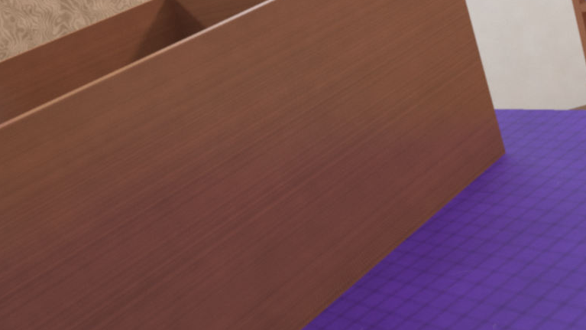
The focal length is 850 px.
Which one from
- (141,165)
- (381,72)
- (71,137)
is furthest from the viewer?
(381,72)

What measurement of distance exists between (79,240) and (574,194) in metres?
0.39

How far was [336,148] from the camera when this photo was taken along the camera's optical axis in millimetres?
632

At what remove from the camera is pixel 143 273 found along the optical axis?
51.3cm

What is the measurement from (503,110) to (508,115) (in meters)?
0.02

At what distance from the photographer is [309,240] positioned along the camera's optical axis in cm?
61.1

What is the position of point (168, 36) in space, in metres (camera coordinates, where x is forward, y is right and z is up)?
(1.000, -0.147, 0.151)

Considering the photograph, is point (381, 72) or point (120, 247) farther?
point (381, 72)

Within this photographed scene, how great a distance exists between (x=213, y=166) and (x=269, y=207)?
5.6cm

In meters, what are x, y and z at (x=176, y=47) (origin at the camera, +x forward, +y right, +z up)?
(0.531, -0.073, 0.073)

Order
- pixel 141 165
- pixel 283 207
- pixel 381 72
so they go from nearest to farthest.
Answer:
pixel 141 165, pixel 283 207, pixel 381 72

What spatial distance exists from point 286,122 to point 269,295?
122 mm

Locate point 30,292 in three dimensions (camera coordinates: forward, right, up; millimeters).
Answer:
(463, -143, -69)

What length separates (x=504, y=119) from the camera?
879 millimetres

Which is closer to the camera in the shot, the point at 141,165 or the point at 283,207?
the point at 141,165

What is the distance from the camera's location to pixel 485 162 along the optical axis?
30.27 inches

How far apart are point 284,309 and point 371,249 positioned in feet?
0.33

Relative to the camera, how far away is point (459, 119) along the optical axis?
0.74 meters

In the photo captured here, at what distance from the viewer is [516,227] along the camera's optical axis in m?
0.64

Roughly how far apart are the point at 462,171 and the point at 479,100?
0.07m

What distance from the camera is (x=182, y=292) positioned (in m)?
0.53

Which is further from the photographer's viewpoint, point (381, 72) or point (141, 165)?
point (381, 72)

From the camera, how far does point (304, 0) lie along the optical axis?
61.0 cm
